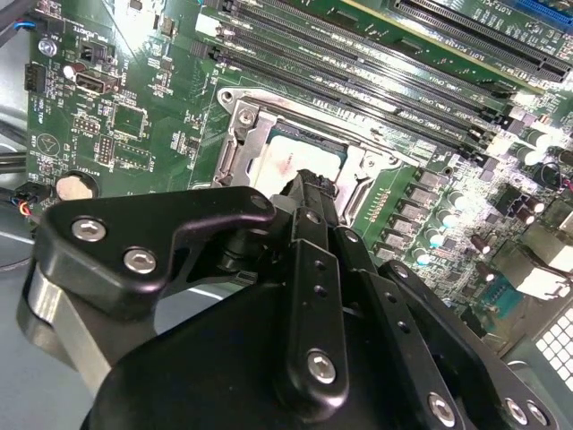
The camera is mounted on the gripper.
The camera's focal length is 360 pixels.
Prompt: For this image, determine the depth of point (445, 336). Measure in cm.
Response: Maybe 10 centimeters.

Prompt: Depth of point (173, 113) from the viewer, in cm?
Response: Estimated at 18 centimeters.

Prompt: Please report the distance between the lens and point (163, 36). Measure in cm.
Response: Estimated at 17 centimeters.

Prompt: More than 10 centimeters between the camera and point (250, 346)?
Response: No

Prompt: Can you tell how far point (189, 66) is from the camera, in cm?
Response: It's 17 centimeters away.

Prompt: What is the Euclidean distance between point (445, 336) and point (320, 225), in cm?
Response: About 5 centimeters, straight-line.

